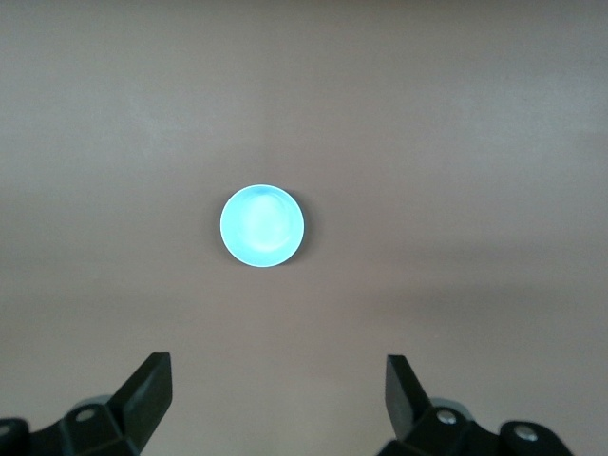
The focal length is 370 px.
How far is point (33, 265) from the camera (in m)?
0.586
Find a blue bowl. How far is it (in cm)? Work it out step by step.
Pixel: (261, 225)
Opposite edges: (219, 226), (304, 226)
Size in pixels = 304 - 219 = 85 px
Real size ≈ 12.3 cm
Distance = focal length · real size / size in pixels = 370 · 12.3 / 85 = 53.5 cm
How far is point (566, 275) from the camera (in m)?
0.572
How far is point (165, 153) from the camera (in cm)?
55.6
